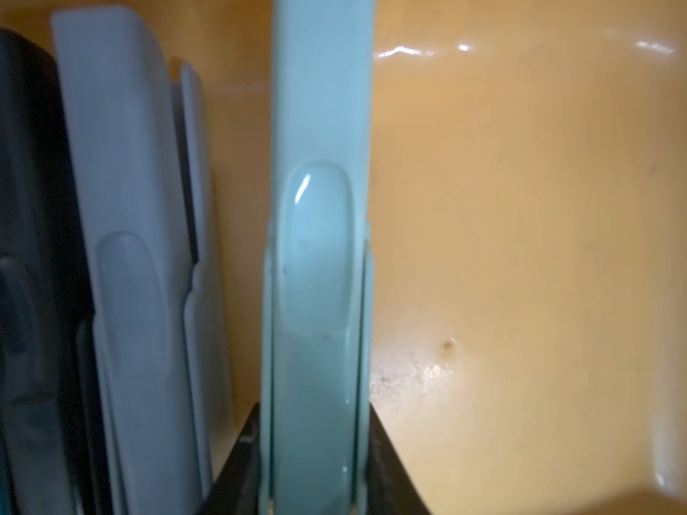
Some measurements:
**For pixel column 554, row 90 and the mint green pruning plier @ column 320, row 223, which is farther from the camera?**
Pixel column 554, row 90.

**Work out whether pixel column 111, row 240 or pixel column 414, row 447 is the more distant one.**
Pixel column 414, row 447.

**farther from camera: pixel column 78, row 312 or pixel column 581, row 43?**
Pixel column 581, row 43.

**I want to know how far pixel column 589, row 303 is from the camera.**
121 mm.

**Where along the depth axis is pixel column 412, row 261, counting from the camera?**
109 mm.

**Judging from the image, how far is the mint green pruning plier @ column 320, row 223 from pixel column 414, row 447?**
99 mm.

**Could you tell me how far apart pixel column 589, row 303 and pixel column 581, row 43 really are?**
89 mm.

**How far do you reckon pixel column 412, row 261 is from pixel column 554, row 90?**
77 mm.

